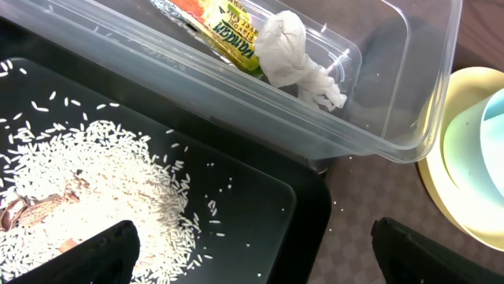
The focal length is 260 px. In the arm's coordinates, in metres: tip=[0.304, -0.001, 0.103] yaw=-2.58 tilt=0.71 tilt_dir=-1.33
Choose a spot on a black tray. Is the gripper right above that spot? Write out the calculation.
Black tray: at (276, 184)
Spot straight below the gripper: (216, 213)
Error right in the picture ≈ 0.049 m
Error up in the picture ≈ 0.023 m
Picture right, in the arm's axes = (cos(yaw), sin(yaw)) = (cos(-2.58), sin(-2.58)) = (-0.846, -0.533)
Picture up, in the arm's axes = (-sin(yaw), cos(yaw)) = (0.533, -0.846)
Move = error right * picture right + error up * picture up = 0.049 * (-0.846, -0.533) + 0.023 * (0.533, -0.846) = (-0.029, -0.046) m
Goal = tip + move = (0.304, -0.001) + (-0.029, -0.046) = (0.275, -0.047) m
Length of the move = sqrt((-0.029)^2 + (-0.046)^2) = 0.054 m
Lined up (within 0.02 m)? 0.054 >= 0.02, so no
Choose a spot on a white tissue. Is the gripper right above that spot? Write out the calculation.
White tissue: at (289, 68)
Spot straight below the gripper: (216, 213)
Error right in the picture ≈ 0.043 m
Error up in the picture ≈ 0.104 m
Picture right, in the arm's axes = (cos(yaw), sin(yaw)) = (cos(-2.58), sin(-2.58)) = (-0.846, -0.533)
Picture up, in the arm's axes = (-sin(yaw), cos(yaw)) = (0.533, -0.846)
Move = error right * picture right + error up * picture up = 0.043 * (-0.846, -0.533) + 0.104 * (0.533, -0.846) = (0.019, -0.111) m
Goal = tip + move = (0.304, -0.001) + (0.019, -0.111) = (0.323, -0.112) m
Length of the move = sqrt(0.019^2 + (-0.111)^2) = 0.113 m
Lined up (within 0.02 m)? 0.113 >= 0.02, so no
